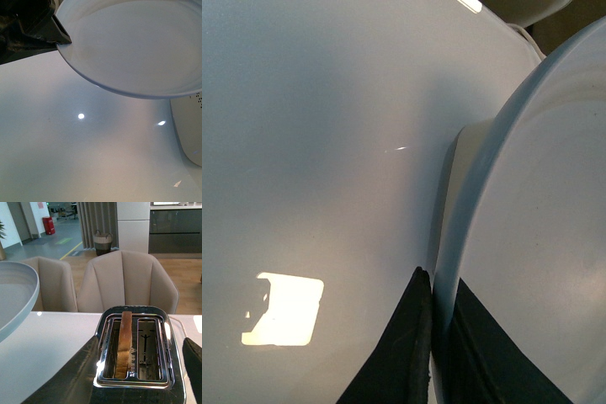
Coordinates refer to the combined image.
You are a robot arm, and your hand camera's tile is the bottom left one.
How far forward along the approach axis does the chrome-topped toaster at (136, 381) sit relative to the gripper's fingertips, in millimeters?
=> 78 mm
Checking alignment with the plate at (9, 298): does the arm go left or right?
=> Left
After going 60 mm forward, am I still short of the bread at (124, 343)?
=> Yes
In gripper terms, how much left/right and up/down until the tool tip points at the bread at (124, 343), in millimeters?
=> Left by 11 mm; down by 116 mm
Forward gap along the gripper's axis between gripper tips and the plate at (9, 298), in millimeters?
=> 145 mm
